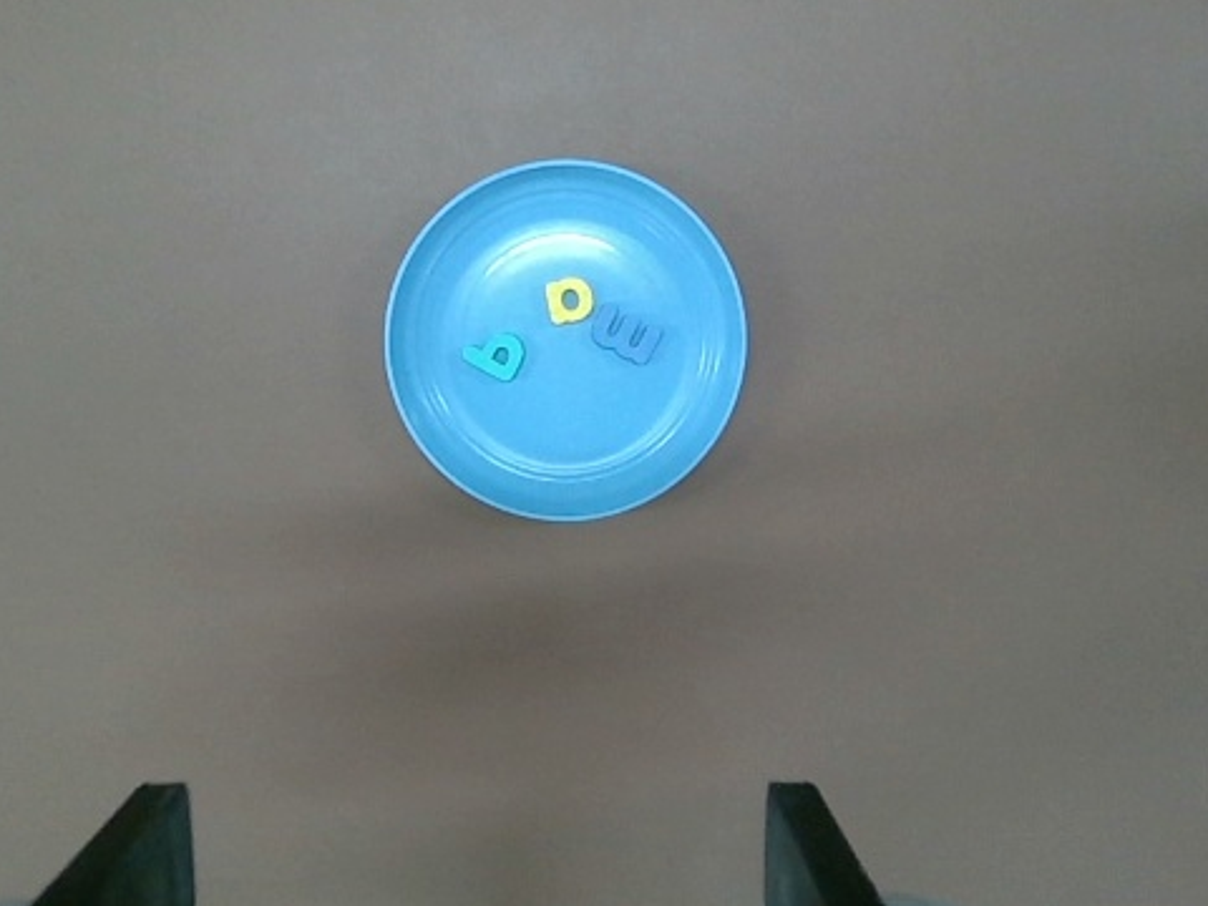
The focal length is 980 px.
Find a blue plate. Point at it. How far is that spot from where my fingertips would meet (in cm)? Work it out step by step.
Where the fingertips would meet: at (482, 804), depth ≈ 16.4 cm
Blue plate: at (562, 454), depth ≈ 56.0 cm
Forward = object depth - fingertip depth = 56.0 - 16.4 = 39.6 cm
Right of the fingertips ≈ 2.1 cm
Down from the fingertips ≈ -5.2 cm
Straight-line distance = sqrt(forward^2 + right^2 + down^2) = sqrt(39.6^2 + 2.1^2 + (-5.2)^2) = 40.0 cm
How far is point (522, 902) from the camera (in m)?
0.616
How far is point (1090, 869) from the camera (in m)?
0.614
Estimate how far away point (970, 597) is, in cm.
58.5
